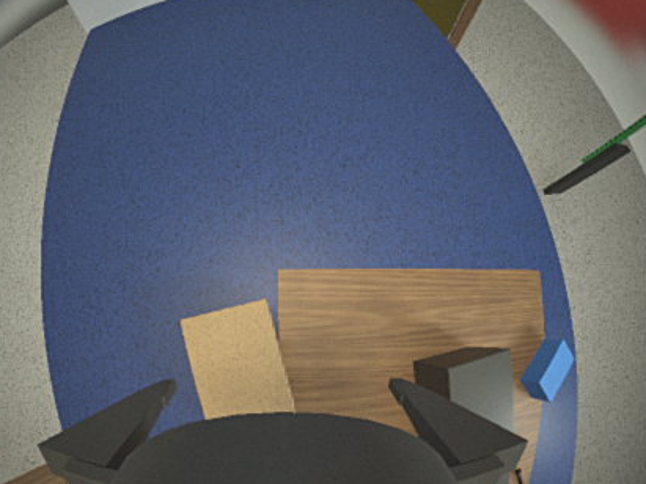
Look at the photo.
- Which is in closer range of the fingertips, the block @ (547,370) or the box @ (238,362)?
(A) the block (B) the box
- (B) the box
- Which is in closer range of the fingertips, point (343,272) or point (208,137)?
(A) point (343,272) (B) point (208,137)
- (A) point (343,272)
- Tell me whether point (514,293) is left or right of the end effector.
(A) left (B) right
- (B) right
